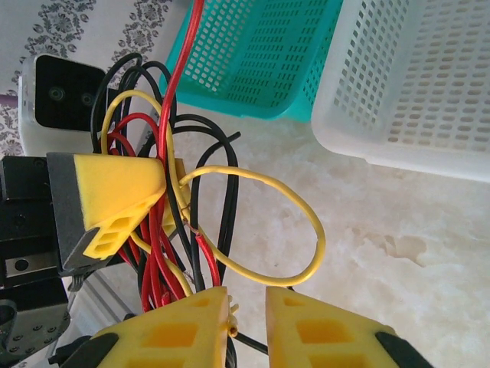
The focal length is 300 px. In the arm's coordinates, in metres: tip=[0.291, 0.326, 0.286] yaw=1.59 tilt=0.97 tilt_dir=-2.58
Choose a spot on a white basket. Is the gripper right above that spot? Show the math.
White basket: at (402, 101)
Where the gripper would land: (407, 292)
Error right in the image ≈ 0.031 m
Error up in the image ≈ 0.205 m
Image right, in the arm's axes = (cos(yaw), sin(yaw)) = (cos(1.59), sin(1.59)) = (-0.019, 1.000)
Image up, in the arm's axes = (-sin(yaw), cos(yaw)) = (-1.000, -0.019)
Move = error right × image right + error up × image up = 0.031 × (-0.019, 1.000) + 0.205 × (-1.000, -0.019) = (-0.206, 0.027) m
New position = tip + move = (0.291, 0.326) + (-0.206, 0.027) = (0.085, 0.353) m
Length of the move = √((-0.206)² + 0.027²) = 0.208 m
Lined up (within 0.02 m)? 0.208 ≥ 0.02, so no
